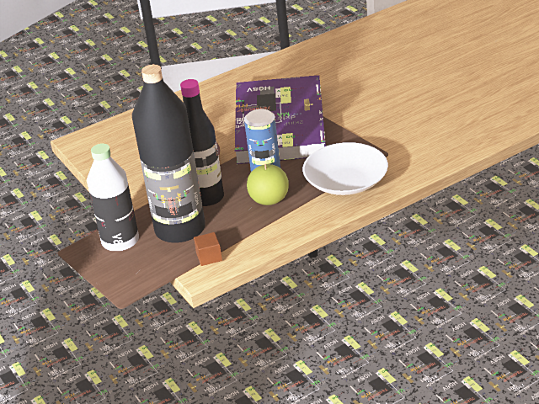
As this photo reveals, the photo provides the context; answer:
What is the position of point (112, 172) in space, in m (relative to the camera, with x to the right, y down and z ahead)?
(-0.253, -0.048, 1.891)

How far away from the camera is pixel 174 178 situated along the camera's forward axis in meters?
1.893

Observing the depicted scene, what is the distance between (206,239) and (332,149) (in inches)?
12.84

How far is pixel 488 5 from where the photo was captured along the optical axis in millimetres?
2532

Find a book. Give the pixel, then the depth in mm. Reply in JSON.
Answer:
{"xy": [290, 113], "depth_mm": 2204}

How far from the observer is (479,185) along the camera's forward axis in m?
3.589

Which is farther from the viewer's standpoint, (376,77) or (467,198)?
(467,198)

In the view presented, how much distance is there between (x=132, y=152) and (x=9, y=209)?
1.629 meters

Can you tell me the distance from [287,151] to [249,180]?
148 millimetres

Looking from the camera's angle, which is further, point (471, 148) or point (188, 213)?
point (471, 148)

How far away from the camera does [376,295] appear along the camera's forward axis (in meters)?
3.232

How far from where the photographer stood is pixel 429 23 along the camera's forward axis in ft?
8.184

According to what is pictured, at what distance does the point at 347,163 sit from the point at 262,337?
114.5cm

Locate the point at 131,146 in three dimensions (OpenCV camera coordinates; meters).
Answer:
(-0.261, -0.106, 2.225)

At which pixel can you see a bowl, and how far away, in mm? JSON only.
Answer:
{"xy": [345, 168], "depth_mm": 2087}

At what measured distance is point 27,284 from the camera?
3.417m

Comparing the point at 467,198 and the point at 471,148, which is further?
the point at 467,198

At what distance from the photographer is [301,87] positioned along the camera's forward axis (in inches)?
89.46

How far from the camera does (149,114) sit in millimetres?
1830
